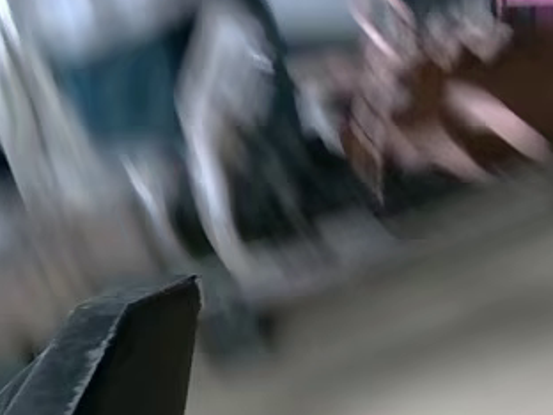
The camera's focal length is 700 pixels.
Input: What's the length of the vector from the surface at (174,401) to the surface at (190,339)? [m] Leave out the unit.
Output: 0.012
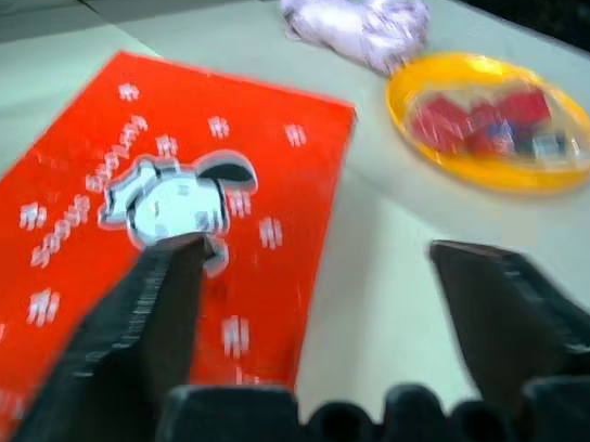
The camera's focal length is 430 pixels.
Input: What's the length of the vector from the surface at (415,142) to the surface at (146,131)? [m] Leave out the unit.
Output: 0.213
